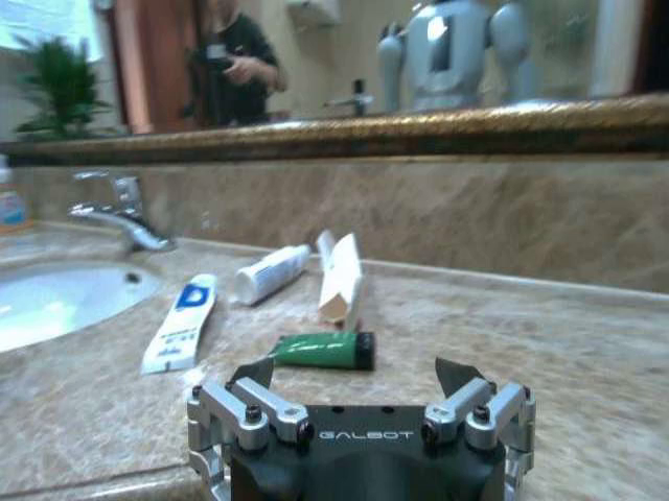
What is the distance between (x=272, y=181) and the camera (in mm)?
640

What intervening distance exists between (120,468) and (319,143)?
17.50 inches

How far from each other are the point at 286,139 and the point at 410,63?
0.856 m

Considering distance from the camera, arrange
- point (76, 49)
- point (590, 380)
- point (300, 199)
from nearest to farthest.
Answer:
point (590, 380), point (300, 199), point (76, 49)

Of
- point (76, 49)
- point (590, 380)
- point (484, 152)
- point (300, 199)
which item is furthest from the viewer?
point (76, 49)

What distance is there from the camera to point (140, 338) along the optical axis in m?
0.383

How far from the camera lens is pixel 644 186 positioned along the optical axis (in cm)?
40.4

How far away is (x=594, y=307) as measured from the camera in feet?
1.308

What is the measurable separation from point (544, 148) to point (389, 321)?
0.271 metres

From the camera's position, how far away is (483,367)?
12.14 inches

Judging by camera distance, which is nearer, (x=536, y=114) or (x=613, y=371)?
(x=613, y=371)

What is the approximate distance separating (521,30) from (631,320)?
3.188 feet

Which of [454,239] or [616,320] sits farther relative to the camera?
[454,239]

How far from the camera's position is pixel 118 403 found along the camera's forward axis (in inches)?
11.29

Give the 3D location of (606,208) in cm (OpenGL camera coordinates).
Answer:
(34.0, 4.8, -42.3)

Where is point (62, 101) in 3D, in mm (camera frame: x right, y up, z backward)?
(-947, 407, -1165)

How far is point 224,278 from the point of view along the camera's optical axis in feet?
1.785

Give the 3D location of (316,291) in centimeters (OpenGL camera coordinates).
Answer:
(-2.9, -3.5, -47.6)

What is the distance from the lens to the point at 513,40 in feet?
3.653

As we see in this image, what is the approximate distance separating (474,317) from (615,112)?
0.806 feet

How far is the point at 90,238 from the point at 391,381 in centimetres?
84.5

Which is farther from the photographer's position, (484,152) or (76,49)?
(76,49)

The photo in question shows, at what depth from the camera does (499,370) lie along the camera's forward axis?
30.6 centimetres
